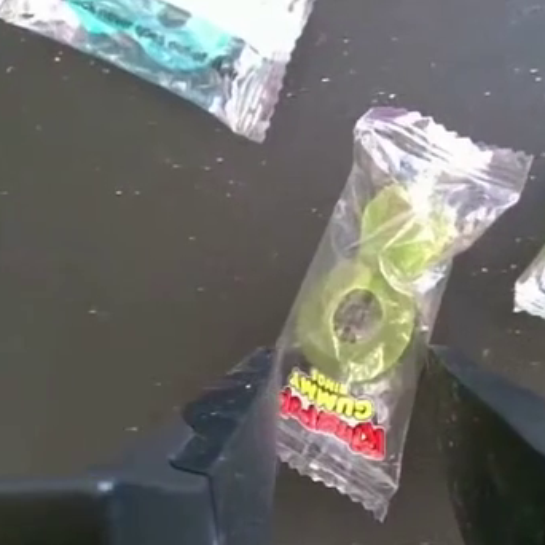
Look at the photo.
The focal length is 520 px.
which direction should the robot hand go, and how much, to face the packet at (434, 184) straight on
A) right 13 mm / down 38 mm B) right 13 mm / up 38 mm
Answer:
B) right 13 mm / up 38 mm
